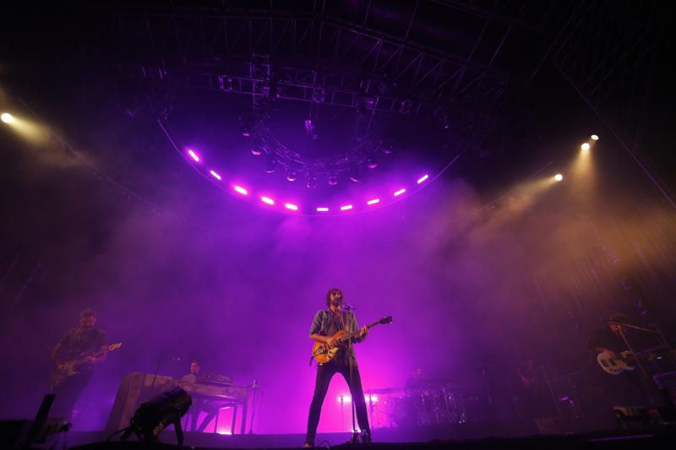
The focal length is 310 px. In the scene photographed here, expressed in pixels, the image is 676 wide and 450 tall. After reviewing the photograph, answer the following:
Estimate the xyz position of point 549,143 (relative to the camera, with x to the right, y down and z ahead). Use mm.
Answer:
(5237, -2007, 7715)

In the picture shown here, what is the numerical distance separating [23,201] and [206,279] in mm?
5119

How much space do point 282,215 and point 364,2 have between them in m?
7.22

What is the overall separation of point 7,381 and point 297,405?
7.00m

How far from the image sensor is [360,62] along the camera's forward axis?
23.3ft

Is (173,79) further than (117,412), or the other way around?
(173,79)

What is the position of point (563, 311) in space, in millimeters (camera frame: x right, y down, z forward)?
(6392, 2447, 8852)

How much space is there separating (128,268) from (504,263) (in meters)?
11.8

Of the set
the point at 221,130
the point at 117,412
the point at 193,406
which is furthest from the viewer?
the point at 221,130

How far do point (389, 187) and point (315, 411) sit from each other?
28.3ft

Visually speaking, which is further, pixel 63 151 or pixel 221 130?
pixel 221 130

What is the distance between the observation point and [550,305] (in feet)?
30.2

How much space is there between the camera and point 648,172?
5.57 meters

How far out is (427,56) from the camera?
7.04 meters

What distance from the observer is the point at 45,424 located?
2.52 meters

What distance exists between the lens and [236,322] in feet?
35.0

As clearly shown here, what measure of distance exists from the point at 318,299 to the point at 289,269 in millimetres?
1583

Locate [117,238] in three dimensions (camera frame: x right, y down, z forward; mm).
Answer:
(-6370, 391, 9023)

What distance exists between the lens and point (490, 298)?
1064 cm

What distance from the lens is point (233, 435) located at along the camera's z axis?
5.41 metres

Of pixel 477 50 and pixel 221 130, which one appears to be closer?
pixel 477 50

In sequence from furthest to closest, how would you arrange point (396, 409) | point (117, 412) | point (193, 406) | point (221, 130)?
point (221, 130)
point (396, 409)
point (193, 406)
point (117, 412)

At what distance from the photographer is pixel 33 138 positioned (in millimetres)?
6781
